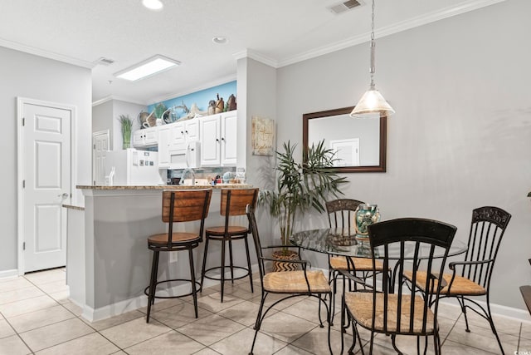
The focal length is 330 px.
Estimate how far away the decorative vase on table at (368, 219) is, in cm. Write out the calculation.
Edge pixels: (366, 203), (366, 240)
True span ≈ 26.5 cm
Apparent span = 240 - 203 = 37 px
Depth = focal length × true span / apparent span = 330 × 26.5 / 37 = 236.4 cm
